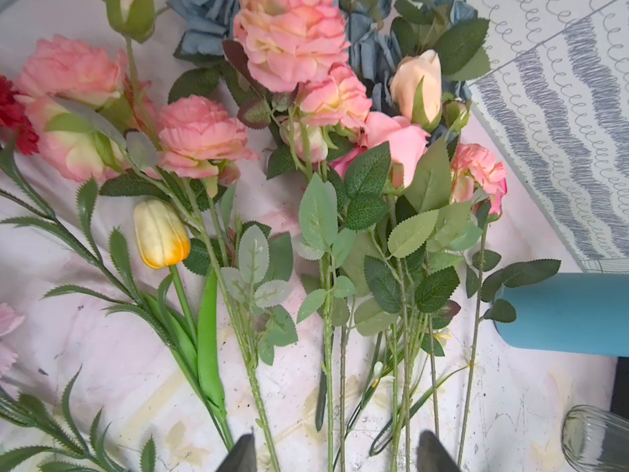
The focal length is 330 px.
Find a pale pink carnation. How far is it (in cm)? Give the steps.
Position in the image: (290, 19)
Endpoints: (242, 44), (340, 10)
Size in the image = √((340 − 242)² + (44 − 10)²) = 104 px
Physical size ≈ 6.4 cm
Depth = focal length × physical size ÷ size in the image = 330 × 6.4 ÷ 104 = 20.3 cm
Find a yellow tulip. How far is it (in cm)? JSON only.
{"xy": [162, 237], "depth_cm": 21.9}
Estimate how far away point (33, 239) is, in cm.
20.9
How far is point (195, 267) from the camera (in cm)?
25.3
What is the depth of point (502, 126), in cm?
50.2
